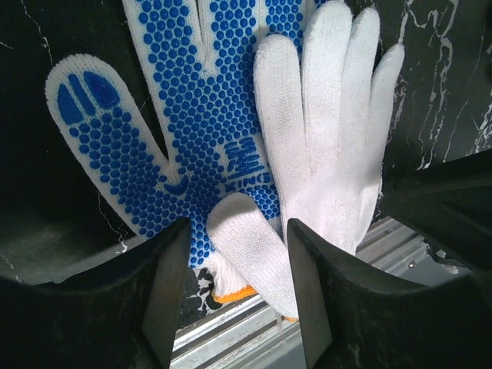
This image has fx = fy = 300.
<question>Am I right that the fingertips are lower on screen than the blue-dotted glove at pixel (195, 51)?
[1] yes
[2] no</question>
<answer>1</answer>
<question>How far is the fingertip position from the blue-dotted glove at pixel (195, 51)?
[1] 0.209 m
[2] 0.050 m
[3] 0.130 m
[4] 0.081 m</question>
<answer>4</answer>
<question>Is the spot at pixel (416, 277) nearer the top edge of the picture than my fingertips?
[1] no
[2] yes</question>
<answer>1</answer>
